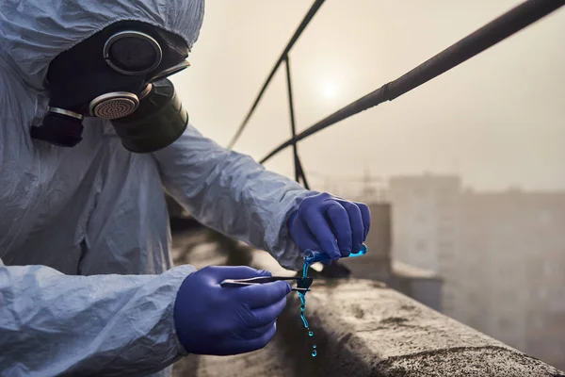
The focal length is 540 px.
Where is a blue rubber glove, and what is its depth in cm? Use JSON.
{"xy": [227, 311], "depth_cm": 58.8}
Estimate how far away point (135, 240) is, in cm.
92.9
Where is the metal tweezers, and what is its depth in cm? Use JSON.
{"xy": [269, 279], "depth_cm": 63.5}
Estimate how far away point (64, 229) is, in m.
0.898
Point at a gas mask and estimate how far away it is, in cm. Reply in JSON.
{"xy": [118, 87], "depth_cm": 72.0}
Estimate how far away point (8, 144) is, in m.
0.709
